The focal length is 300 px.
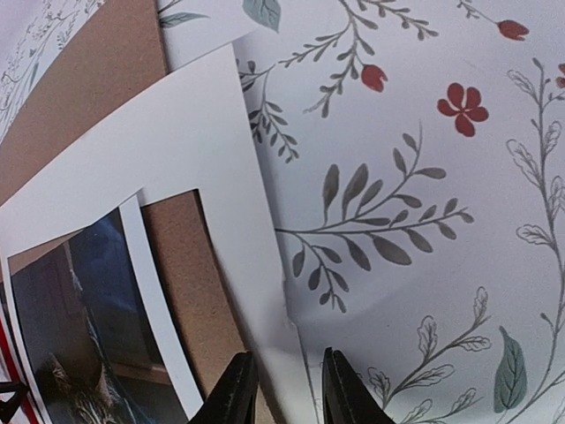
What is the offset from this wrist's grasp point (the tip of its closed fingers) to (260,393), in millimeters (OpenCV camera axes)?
(-10, 18, 7)

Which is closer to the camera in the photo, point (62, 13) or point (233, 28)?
point (233, 28)

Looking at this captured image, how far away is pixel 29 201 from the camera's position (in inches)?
6.85

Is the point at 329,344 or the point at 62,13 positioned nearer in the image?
the point at 329,344

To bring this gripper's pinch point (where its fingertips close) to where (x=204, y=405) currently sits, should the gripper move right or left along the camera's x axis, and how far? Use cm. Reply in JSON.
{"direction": "left", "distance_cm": 2.1}

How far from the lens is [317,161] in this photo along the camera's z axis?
0.319 ft

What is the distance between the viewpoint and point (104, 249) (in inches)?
5.24

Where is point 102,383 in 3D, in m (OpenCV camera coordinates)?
(-0.111, 0.106, 0.141)

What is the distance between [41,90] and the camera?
17.6cm

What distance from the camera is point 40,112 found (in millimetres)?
172

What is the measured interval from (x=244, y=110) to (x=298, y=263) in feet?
0.190

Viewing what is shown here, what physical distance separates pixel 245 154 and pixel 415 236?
6.4 centimetres

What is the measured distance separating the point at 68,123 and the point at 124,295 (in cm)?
11.5

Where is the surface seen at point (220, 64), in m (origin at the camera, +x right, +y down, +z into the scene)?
(-0.026, -0.059, 0.110)

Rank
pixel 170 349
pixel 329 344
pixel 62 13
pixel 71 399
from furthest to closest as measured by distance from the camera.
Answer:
pixel 62 13
pixel 71 399
pixel 170 349
pixel 329 344

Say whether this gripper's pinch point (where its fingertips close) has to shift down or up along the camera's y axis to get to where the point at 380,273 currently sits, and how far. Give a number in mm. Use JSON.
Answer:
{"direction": "up", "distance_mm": 33}

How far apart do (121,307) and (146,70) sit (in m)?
0.116

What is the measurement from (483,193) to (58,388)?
30.3 cm

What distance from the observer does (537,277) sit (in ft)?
0.230

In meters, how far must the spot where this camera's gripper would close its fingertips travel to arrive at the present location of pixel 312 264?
0.036

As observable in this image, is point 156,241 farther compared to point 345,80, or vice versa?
point 156,241

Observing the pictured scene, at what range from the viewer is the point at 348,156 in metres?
0.094

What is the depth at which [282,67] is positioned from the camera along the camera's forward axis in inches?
3.99

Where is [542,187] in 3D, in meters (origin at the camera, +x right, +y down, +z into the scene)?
(0.081, -0.007, 0.070)

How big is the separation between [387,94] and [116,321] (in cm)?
15.8

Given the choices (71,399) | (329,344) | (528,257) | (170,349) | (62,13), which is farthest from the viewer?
(62,13)

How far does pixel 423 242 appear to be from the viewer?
8.5cm
